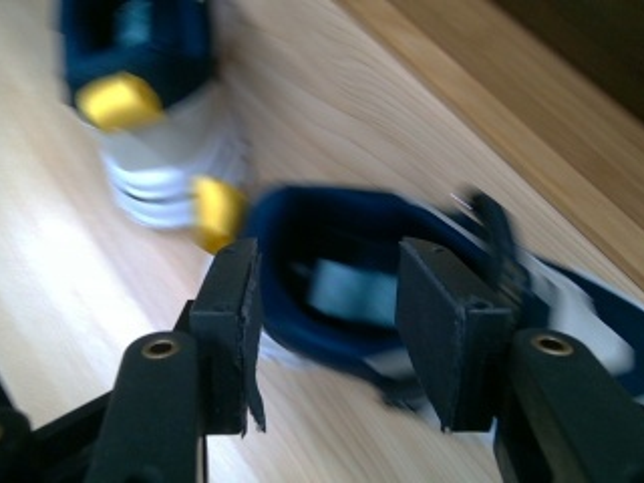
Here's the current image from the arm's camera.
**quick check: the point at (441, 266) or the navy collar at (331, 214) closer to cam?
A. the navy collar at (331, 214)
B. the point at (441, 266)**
B

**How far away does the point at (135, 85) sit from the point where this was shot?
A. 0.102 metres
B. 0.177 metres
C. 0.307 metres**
B

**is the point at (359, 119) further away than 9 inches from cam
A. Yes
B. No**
A

